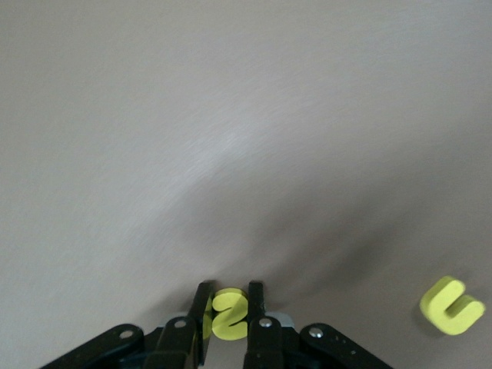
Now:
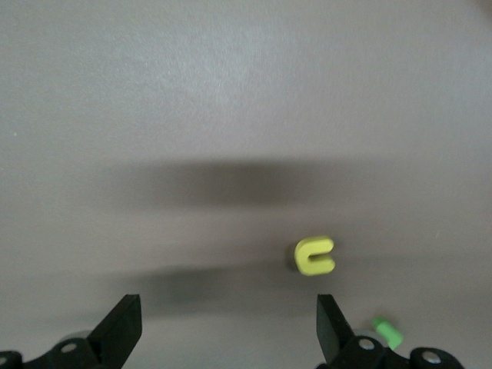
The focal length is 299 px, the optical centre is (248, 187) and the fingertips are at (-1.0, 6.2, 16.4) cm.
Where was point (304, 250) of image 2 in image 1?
[435, 305]
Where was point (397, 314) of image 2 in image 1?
out of view
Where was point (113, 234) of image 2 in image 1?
out of view
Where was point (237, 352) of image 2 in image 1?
out of view
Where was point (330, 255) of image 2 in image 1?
[470, 296]
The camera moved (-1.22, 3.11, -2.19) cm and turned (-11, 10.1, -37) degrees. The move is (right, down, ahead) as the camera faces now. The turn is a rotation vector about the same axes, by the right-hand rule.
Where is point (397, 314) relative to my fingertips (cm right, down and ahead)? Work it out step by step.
Same point in image 1: out of view, so can't triangulate
Estimated depth ≈ 21.5 cm
Right of the camera = (x - centre x) * depth / focal length = (397 - 248) * 21.5 / 299 = 10.7 cm
Down from the camera = (y - centre y) * depth / focal length = (314 - 187) * 21.5 / 299 = 9.1 cm
Offset = (right, down, depth) - fingertips = (10.7, 9.1, 21.5) - (-1.0, 6.2, 16.4) = (11.7, 2.9, 5.1) cm
Between the fingers? no
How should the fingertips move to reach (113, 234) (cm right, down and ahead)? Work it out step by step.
Same point in image 1: out of view, so can't triangulate
Estimated depth ≈ 19.0 cm
Right of the camera = (x - centre x) * depth / focal length = (113 - 248) * 19.0 / 299 = -8.6 cm
Down from the camera = (y - centre y) * depth / focal length = (234 - 187) * 19.0 / 299 = 3.0 cm
Offset = (right, down, depth) - fingertips = (-8.6, 3.0, 19.0) - (-1.0, 6.2, 16.4) = (-7.6, -3.2, 2.6) cm
Between the fingers? no
